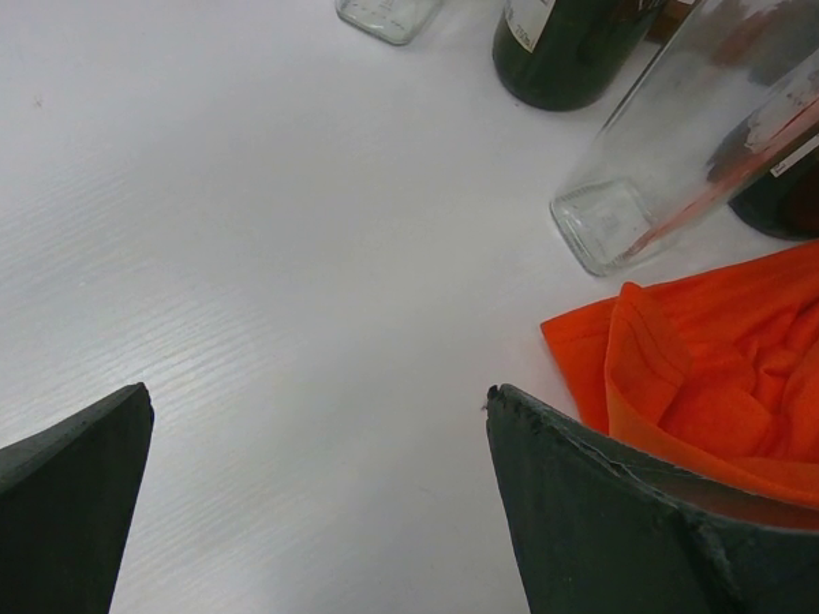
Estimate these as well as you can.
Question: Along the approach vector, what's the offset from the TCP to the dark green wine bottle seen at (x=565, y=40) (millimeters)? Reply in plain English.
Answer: The forward offset of the dark green wine bottle seen at (x=565, y=40) from the gripper's fingertips along the tool axis is 214 millimeters.

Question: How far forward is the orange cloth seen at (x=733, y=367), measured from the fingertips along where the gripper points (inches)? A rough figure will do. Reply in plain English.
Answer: In the pointing direction, the distance still to close between the jaws and the orange cloth seen at (x=733, y=367) is 3 inches.

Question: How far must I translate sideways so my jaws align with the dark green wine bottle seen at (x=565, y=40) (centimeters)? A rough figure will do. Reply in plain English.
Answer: The side offset from the fingertips to the dark green wine bottle seen at (x=565, y=40) works out to 12 centimeters right.

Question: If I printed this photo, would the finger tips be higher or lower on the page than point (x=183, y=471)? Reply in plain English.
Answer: The finger tips are higher in the photo.

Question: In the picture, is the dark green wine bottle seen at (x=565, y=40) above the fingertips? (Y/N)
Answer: Y.

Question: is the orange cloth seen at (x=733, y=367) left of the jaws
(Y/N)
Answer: N

